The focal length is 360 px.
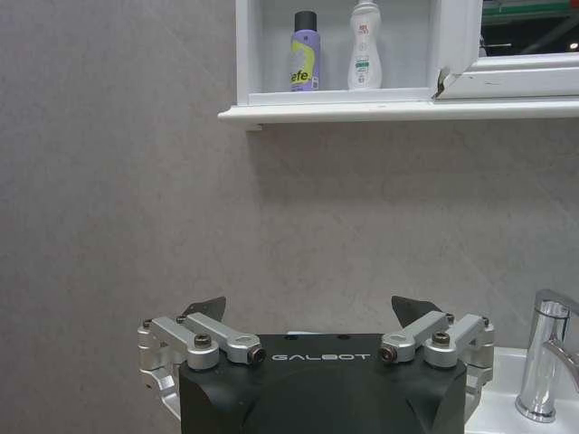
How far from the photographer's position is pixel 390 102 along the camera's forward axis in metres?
0.477

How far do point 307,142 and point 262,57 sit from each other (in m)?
0.160

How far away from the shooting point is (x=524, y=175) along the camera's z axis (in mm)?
549

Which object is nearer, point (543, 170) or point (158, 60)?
point (543, 170)

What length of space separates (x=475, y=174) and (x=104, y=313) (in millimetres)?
750

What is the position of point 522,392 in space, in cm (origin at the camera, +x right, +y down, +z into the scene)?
(35.0, 26.0, 53.0)

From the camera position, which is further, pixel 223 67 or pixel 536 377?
pixel 223 67

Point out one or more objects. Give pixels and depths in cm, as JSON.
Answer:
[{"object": "white bottle", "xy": [365, 45], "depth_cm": 49.6}, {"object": "purple bottle", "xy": [305, 52], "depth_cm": 52.7}]

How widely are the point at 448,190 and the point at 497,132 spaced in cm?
11.3

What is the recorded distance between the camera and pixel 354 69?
0.503m

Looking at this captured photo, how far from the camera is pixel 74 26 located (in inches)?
25.55

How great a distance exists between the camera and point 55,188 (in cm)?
70.6

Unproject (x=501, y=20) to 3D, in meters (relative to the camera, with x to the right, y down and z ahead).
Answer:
(0.251, -0.241, 0.419)

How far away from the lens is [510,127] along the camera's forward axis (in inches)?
21.35

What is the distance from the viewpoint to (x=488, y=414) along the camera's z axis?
0.528 m

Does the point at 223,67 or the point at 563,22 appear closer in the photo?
the point at 563,22

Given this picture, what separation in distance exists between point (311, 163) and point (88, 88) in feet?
1.473

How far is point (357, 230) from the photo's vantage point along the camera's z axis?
2.000ft
